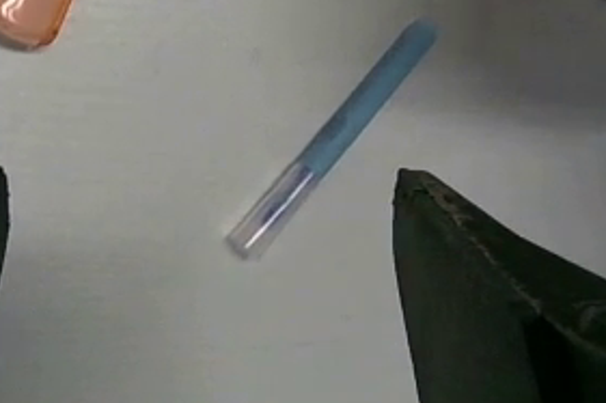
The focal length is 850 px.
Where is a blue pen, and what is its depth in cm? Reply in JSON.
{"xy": [266, 220], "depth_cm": 31.2}
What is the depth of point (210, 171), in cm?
30.5
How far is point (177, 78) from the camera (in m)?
0.298
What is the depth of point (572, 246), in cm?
38.3
